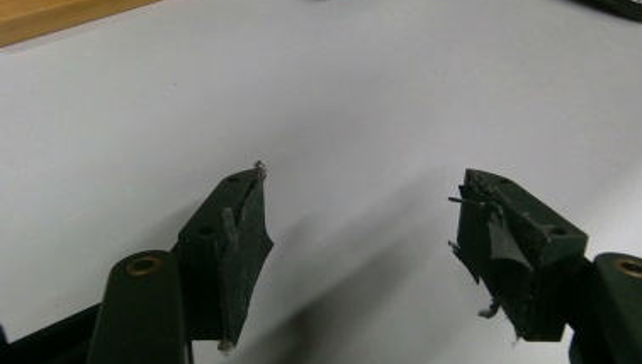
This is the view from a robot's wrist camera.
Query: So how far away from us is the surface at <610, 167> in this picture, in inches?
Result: 6.1 in.
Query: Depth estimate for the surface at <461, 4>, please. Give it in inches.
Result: 7.3 in.
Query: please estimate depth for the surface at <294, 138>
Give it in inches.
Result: 5.5 in.
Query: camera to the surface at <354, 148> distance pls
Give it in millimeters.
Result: 140 mm.
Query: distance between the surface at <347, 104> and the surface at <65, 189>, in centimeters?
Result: 10.3 cm.
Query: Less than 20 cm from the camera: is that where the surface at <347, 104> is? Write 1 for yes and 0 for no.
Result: 1
